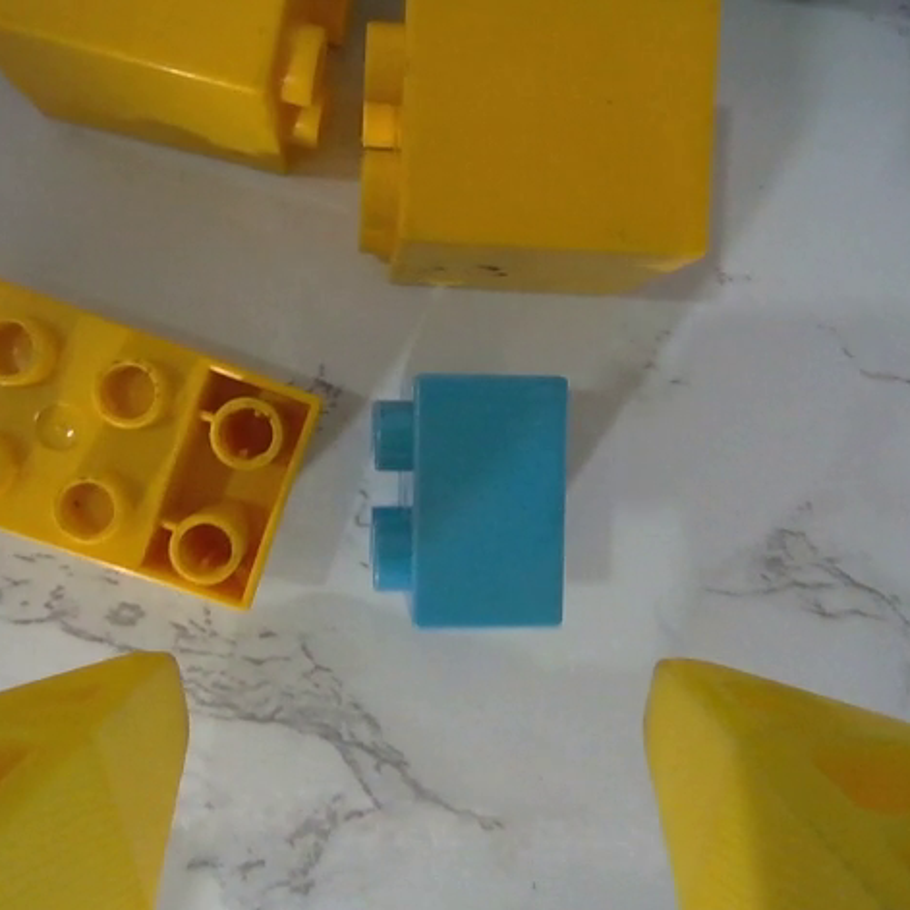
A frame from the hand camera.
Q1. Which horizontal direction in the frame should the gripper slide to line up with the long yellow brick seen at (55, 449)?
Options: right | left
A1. left

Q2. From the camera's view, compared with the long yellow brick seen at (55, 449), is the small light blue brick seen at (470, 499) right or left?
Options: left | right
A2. right

